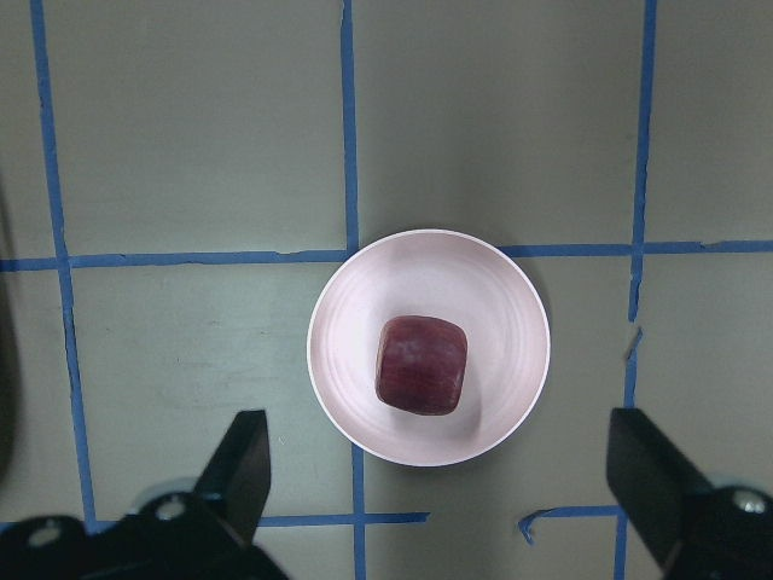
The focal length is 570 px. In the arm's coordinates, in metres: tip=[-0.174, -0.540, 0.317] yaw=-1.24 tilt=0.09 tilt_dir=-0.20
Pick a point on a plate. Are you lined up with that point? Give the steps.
Plate: pixel (452, 277)
Spot straight below the gripper: (402, 286)
Offset right in the image ~ 0.041 m
Offset up in the image ~ 0.006 m
Image right, in the arm's axes = (cos(yaw), sin(yaw)) = (cos(-1.24), sin(-1.24)) = (0.325, -0.946)
Image up, in the arm's axes = (-sin(yaw), cos(yaw)) = (0.946, 0.325)
Move = offset right * image right + offset up * image up = 0.041 * (0.325, -0.946) + 0.006 * (0.946, 0.325) = (0.019, -0.037) m
Goal = tip + move = (-0.174, -0.540) + (0.019, -0.037) = (-0.155, -0.577) m
Distance to move = sqrt(0.019**2 + (-0.037)**2) = 0.042 m
Lined up (within 0.02 m)? 0.042 >= 0.02, so no
